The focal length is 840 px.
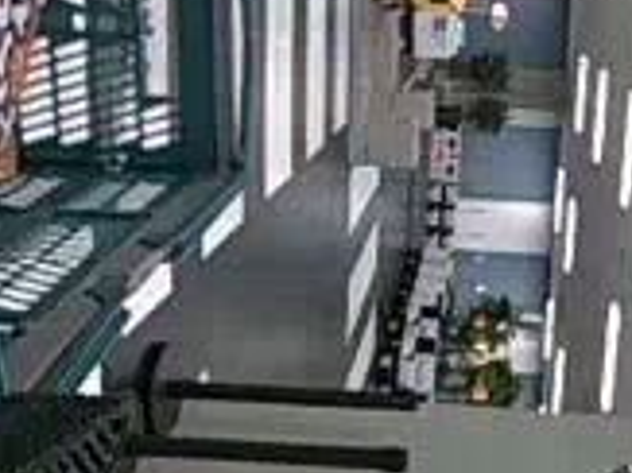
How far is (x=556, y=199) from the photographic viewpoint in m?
10.554

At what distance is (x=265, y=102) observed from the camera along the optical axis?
13.432 feet

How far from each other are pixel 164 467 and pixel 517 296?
8758 mm

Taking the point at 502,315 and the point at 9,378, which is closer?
the point at 9,378

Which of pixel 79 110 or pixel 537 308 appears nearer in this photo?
pixel 79 110

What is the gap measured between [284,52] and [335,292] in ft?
8.449

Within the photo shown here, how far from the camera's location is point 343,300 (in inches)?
274.62

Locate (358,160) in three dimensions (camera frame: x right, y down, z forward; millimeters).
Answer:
(362, -620, 6822)

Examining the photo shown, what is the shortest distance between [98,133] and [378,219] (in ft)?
27.743

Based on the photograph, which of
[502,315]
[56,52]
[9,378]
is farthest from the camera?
[502,315]

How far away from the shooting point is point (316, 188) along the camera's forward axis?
5521 millimetres

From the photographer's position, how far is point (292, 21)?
4.499 meters

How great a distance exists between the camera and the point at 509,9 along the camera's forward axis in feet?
34.956

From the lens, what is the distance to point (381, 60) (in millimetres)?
7429

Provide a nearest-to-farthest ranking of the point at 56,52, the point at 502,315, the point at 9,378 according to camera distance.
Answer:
1. the point at 9,378
2. the point at 56,52
3. the point at 502,315

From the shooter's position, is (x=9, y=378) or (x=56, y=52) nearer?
(x=9, y=378)

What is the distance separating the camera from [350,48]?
6.305 m

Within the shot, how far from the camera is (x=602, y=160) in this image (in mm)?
9078

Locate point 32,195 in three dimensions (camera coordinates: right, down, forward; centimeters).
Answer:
(-16.0, -2.5, 51.5)

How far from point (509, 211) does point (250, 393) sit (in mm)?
8415

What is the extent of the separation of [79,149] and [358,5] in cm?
610.3

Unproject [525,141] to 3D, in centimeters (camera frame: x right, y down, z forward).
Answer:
(275.0, -124.3, 1071.7)

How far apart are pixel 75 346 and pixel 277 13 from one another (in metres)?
3.952
